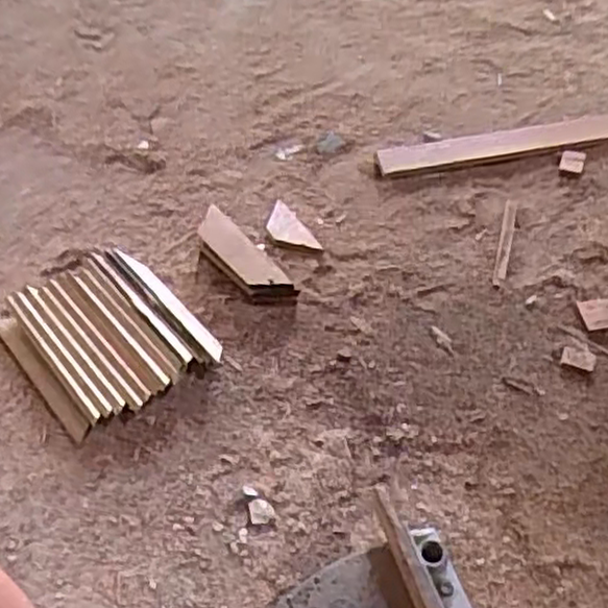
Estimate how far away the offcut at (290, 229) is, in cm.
83.0
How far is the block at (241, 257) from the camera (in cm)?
78.4
